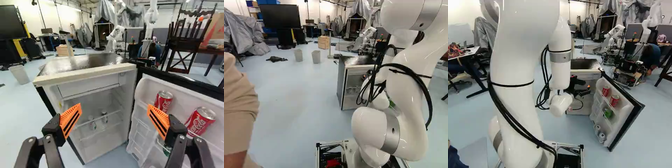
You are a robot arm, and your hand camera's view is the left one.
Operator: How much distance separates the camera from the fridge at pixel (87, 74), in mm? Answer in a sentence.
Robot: I'd estimate 338 mm.
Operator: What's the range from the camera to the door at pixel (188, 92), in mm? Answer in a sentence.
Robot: I'd say 290 mm.
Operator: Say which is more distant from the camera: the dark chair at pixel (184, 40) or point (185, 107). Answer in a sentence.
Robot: The dark chair at pixel (184, 40) sits farther back.
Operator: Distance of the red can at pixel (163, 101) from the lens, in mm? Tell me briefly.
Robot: Around 325 mm.
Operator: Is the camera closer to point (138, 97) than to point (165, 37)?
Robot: yes
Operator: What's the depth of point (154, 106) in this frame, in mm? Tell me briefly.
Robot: 368 mm from the camera.
